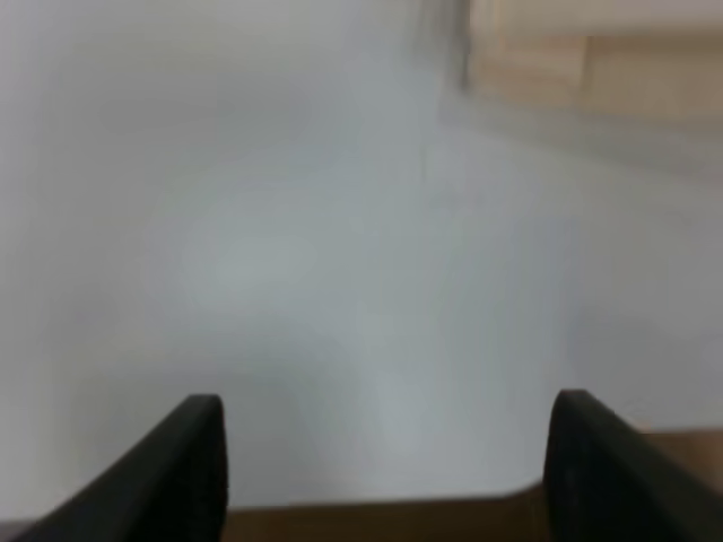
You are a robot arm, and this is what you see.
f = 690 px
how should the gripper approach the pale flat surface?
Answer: slowly, to avoid bumping it
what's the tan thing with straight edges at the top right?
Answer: it's a blurry tan, boxy object, possibly made of wood or cardboard.
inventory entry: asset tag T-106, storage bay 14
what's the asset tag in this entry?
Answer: T-106
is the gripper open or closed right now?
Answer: it's open
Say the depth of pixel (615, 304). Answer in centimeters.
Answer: about 35.1 cm
